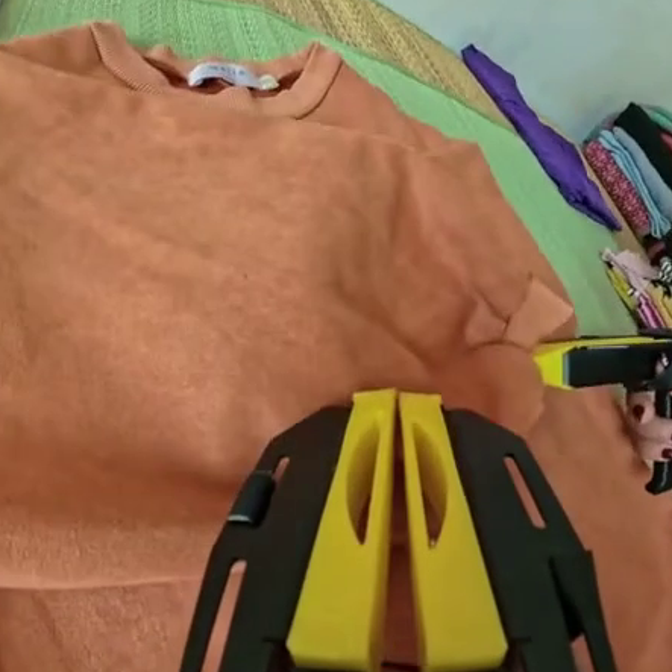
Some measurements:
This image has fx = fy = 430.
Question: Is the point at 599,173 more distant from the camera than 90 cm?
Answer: Yes

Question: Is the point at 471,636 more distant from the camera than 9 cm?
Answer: No

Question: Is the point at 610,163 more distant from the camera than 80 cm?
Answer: Yes

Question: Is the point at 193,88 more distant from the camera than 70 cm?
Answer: No

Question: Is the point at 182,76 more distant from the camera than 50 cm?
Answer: No

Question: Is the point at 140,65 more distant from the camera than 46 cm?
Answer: No

